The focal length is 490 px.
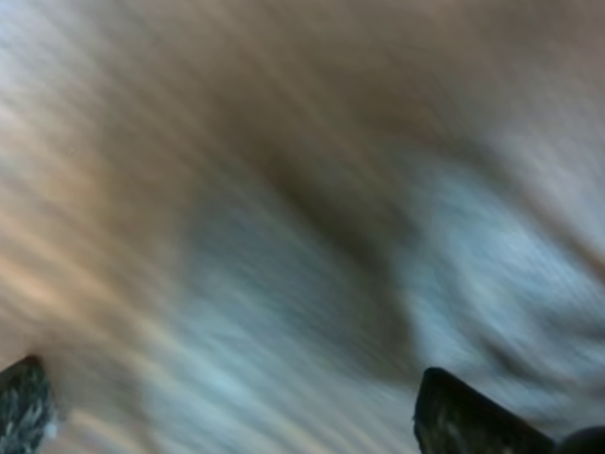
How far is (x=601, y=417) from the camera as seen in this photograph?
0.413ft

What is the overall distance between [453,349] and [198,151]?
67mm

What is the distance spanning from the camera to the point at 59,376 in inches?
3.61

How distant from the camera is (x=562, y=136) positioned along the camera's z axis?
8.2 cm

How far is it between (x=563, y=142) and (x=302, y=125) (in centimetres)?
4.2

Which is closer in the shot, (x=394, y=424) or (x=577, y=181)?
(x=577, y=181)

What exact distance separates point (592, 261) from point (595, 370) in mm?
32

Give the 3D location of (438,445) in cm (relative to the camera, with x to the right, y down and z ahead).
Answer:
(2.4, 3.9, 9.1)

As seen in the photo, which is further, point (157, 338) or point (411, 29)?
point (157, 338)

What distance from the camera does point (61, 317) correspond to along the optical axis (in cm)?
8.4

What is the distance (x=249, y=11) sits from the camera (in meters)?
0.063

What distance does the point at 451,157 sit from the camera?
0.264ft

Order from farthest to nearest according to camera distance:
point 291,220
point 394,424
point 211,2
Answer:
point 394,424 → point 291,220 → point 211,2

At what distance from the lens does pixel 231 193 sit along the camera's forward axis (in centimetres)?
7.7

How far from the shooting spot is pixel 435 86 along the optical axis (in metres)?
0.073

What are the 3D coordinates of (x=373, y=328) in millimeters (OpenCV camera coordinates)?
(13, 20, 98)

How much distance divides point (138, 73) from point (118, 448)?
8.5 centimetres

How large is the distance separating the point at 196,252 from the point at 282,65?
0.111ft

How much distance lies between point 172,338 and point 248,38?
0.185 feet

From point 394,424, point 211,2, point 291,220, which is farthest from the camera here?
point 394,424

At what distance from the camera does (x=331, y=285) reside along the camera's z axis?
0.090 m

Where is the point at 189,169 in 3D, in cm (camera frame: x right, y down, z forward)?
(-1.7, -0.9, 7.3)

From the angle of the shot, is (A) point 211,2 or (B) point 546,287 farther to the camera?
(B) point 546,287
